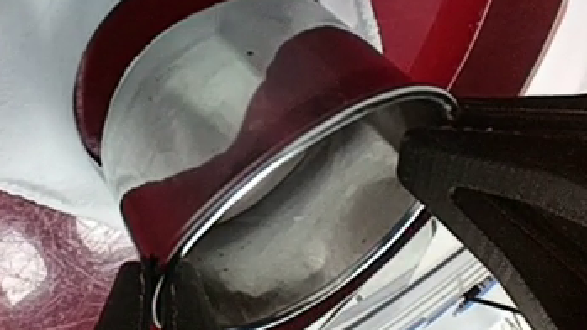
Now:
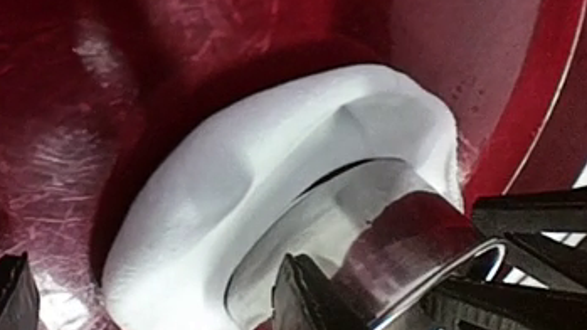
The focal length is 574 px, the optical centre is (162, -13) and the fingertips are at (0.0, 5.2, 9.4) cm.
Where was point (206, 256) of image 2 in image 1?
[18, 57]
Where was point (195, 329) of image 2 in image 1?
[40, 170]
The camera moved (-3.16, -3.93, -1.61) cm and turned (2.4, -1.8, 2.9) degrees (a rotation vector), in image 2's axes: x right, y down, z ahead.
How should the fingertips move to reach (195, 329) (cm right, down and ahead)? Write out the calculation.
Match in image 1: (40, 170)
Lens distortion: too large to triangulate
Depth by eye ≈ 12.6 cm
Right of the camera ≈ 0.8 cm
Down from the camera ≈ 8.5 cm
Offset = (right, down, depth) - fingertips = (0.8, 8.5, 12.6) - (0.0, 5.2, 9.4) = (0.8, 3.3, 3.2) cm
Would closing now pinch that exact spot? no
